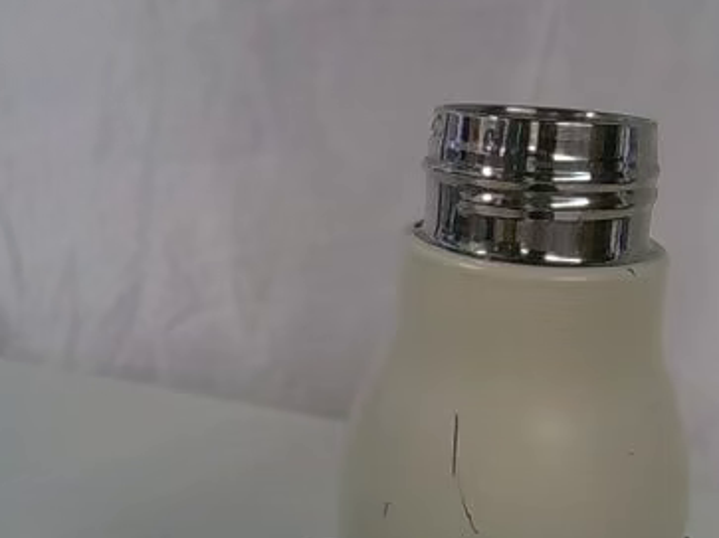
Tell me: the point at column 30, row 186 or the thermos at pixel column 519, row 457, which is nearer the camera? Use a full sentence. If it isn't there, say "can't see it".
From the camera's viewpoint, the closer of the point at column 30, row 186 and the thermos at pixel column 519, row 457 is the thermos at pixel column 519, row 457.
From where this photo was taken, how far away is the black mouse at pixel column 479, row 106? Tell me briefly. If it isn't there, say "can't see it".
can't see it
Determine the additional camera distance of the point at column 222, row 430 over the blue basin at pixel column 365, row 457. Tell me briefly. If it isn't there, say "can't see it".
can't see it
